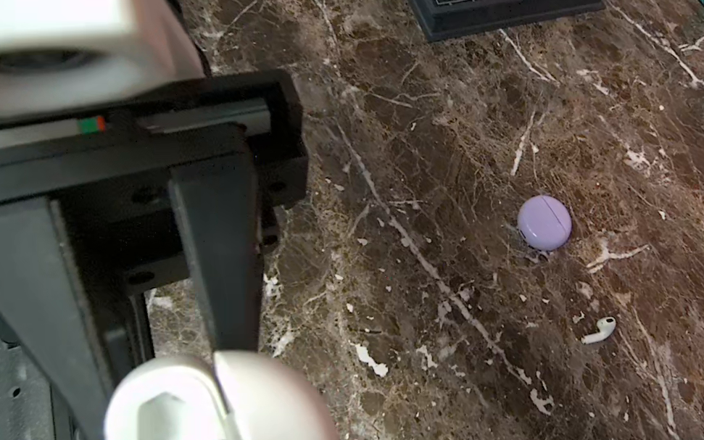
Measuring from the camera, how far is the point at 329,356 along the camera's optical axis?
392 mm

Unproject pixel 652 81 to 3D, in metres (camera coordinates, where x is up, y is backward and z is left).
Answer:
(0.153, -0.506, -0.355)

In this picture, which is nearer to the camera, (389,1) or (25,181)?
(25,181)

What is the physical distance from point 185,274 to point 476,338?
0.26 metres

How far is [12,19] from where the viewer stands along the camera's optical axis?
0.07 m

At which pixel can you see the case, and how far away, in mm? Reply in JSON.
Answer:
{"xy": [235, 422], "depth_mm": 108}

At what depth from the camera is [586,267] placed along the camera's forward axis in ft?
1.35

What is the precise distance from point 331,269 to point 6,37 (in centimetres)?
35.5

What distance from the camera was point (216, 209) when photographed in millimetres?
142

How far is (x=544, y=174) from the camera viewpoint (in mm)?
455

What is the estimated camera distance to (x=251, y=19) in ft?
1.79

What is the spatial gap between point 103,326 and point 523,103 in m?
0.46

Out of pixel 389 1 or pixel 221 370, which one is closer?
pixel 221 370

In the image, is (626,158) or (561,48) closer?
(626,158)

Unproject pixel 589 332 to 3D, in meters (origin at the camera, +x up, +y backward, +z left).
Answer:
(-0.091, -0.386, -0.202)

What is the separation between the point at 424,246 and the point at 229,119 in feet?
0.96

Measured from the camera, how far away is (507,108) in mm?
492

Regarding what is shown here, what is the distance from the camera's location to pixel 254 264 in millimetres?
142
